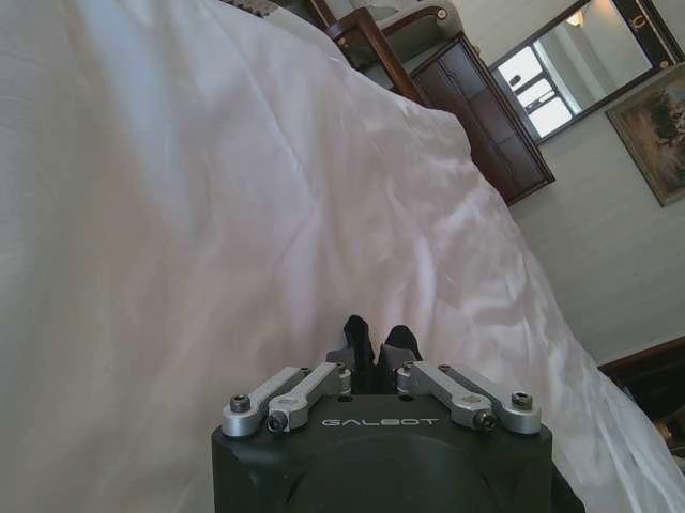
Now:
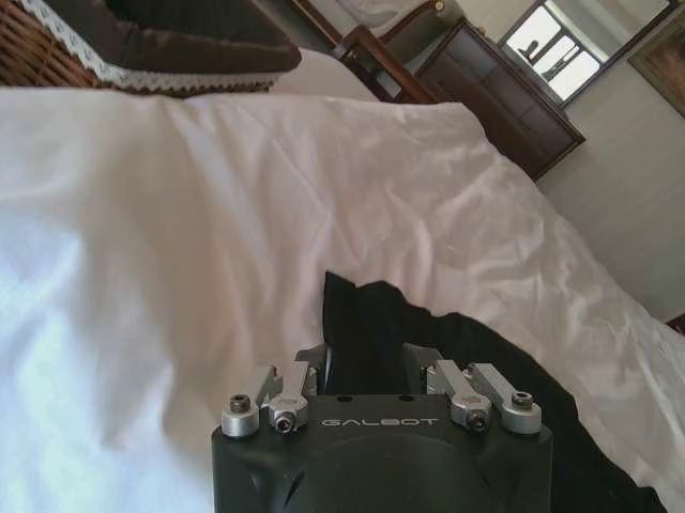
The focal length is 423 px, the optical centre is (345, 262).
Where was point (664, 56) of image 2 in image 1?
[638, 115]
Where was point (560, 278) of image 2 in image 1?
[539, 325]
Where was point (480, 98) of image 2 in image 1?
[463, 118]
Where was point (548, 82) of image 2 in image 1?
[528, 117]
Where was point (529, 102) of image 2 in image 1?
[509, 131]
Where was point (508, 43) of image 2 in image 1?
[499, 70]
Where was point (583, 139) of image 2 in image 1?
[553, 179]
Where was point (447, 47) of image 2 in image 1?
[441, 59]
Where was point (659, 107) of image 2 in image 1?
[625, 163]
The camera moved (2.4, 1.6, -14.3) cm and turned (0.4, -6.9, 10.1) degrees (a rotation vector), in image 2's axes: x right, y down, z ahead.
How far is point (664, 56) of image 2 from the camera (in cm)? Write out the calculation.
In image 1: (638, 115)
Lens distortion: small
Corrected for the turn = (638, 115) rotated by (-0.4, 6.9, -10.1) degrees = (685, 46)
Shift in x = 685 - 664 = 21 px
Pixels from centre = 685 - 345 = 340 px
Depth = (focal length * move right - pixels from centre * move ahead) / shift = (423 * 2.4 - 340 * (-14.3)) / 21 = (1015.2 - (-4862)) / 21 = 5877.2 / 21 = 279.9 cm
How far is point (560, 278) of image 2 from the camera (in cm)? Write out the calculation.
In image 1: (539, 325)
Lens distortion: small
Corrected for the turn = (539, 325) rotated by (-0.4, 6.9, -10.1) degrees = (614, 290)
Shift in x = 614 - 560 = 54 px
Pixels from centre = 614 - 345 = 269 px
Depth = (focal length * move right - pixels from centre * move ahead) / shift = (423 * 2.4 - 269 * (-14.3)) / 54 = (1015.2 - (-3846.7)) / 54 = 4861.9 / 54 = 90.0 cm
